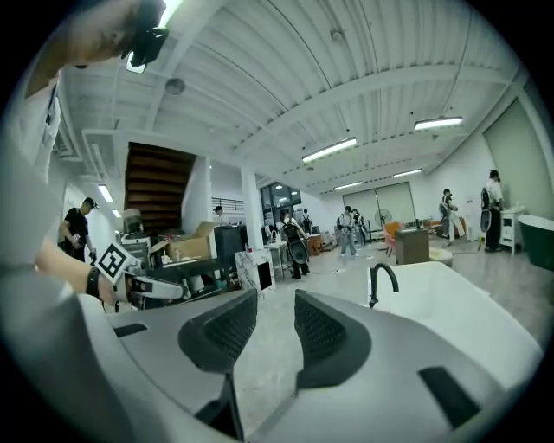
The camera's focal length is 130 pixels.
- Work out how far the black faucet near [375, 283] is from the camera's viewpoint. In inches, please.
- 22 in
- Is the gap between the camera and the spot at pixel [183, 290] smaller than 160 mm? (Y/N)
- N
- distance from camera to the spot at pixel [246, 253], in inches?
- 81 in
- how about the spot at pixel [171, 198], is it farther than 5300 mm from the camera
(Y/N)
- N
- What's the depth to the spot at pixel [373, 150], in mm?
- 2769 mm
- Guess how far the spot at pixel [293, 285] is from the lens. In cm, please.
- 244 cm
